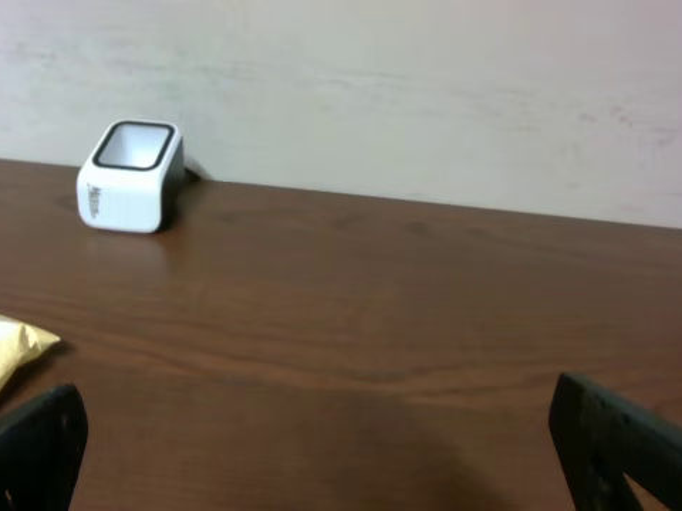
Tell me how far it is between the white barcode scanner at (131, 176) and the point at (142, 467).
28.5cm
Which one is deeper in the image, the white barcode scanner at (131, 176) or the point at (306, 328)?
The white barcode scanner at (131, 176)
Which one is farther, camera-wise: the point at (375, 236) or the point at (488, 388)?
The point at (375, 236)
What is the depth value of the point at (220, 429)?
28.0cm
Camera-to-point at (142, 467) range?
25.2cm
